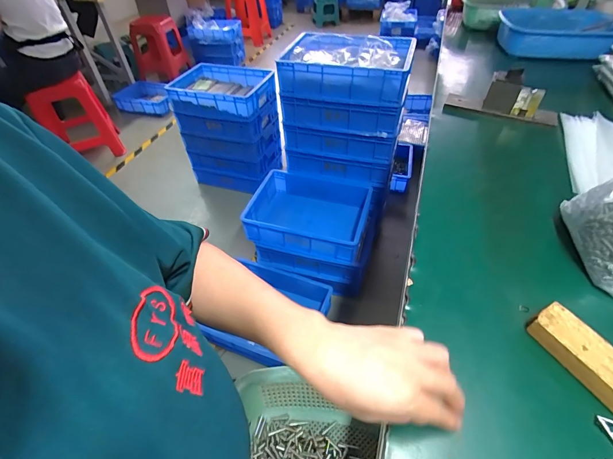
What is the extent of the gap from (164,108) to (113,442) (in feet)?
7.974

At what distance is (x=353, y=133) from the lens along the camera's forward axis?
3.557 feet

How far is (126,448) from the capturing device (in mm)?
150

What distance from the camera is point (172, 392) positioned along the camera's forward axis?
0.175 metres

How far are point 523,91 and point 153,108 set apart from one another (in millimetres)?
2218

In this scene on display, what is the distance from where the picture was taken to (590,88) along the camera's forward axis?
2.411 feet

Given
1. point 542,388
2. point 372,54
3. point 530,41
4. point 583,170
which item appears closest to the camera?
point 542,388

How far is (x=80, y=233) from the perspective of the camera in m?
0.179

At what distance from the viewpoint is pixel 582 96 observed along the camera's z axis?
743 mm

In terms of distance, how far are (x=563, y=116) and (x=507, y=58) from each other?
12.07 inches

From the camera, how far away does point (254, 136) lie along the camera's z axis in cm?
141.4

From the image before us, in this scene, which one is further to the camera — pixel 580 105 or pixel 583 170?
pixel 580 105

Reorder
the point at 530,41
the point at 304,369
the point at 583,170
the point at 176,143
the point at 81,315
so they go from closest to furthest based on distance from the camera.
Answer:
the point at 81,315, the point at 304,369, the point at 583,170, the point at 530,41, the point at 176,143

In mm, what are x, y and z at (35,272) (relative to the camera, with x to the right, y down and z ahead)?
(-132, 21, 160)

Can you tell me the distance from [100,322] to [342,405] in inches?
7.32

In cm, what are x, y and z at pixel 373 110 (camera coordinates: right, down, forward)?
(20.6, -36.6, 100.0)

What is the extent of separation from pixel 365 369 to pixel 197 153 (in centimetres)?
151.8

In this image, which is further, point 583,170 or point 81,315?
point 583,170

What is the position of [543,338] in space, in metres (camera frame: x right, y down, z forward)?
(0.240, 0.110, 0.331)

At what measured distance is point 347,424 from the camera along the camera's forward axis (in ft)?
1.358

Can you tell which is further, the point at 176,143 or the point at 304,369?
the point at 176,143

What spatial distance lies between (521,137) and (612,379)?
0.469m

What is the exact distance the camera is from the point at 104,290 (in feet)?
0.578
